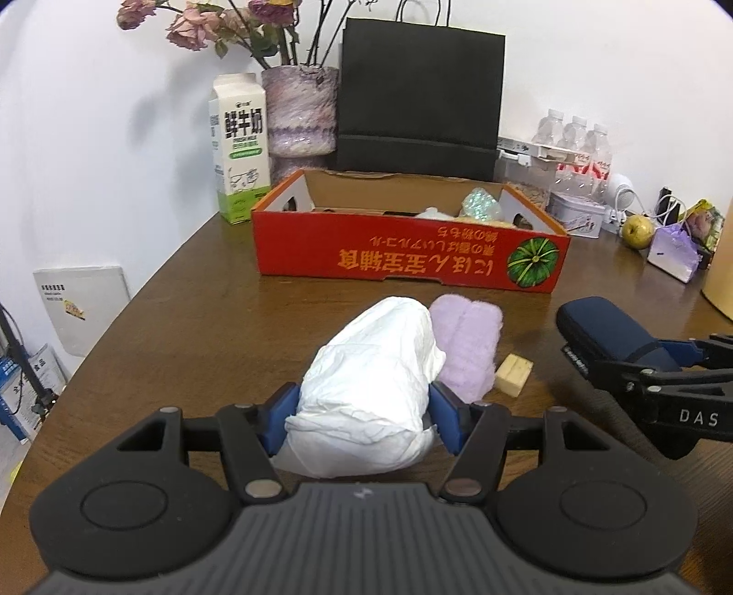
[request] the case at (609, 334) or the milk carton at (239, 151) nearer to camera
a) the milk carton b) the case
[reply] b) the case
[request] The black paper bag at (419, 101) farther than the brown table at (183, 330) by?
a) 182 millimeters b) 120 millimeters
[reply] a) 182 millimeters
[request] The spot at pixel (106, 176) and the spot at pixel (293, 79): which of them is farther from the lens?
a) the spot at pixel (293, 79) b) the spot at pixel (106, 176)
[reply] b) the spot at pixel (106, 176)
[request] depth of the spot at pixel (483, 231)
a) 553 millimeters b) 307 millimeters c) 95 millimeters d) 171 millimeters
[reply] b) 307 millimeters
